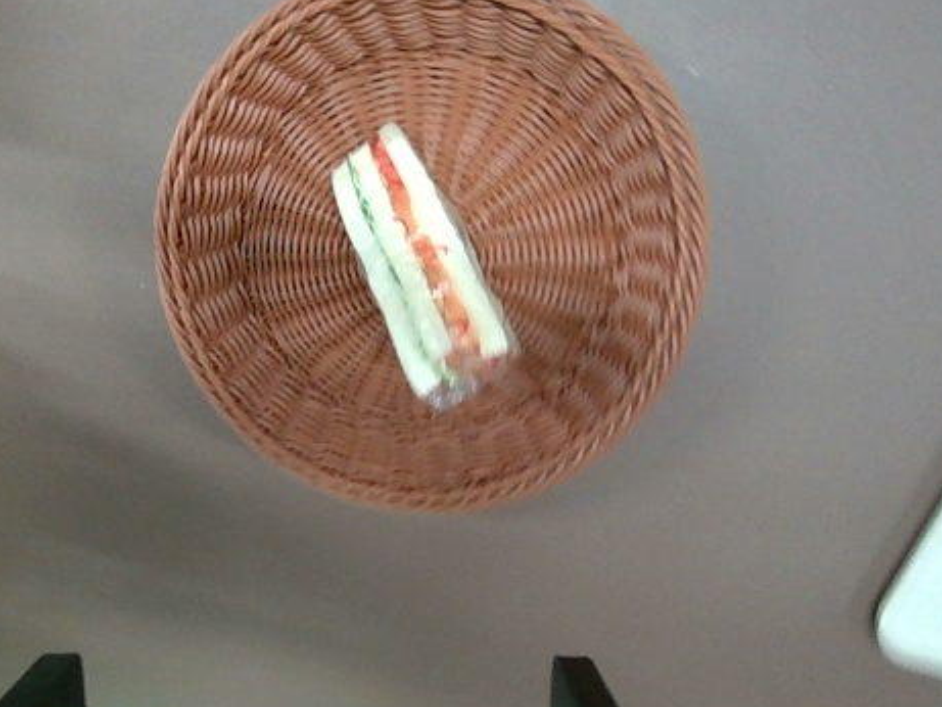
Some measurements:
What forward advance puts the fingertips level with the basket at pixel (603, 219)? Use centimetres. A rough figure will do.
Around 31 centimetres to go.
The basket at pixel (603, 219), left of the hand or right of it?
right
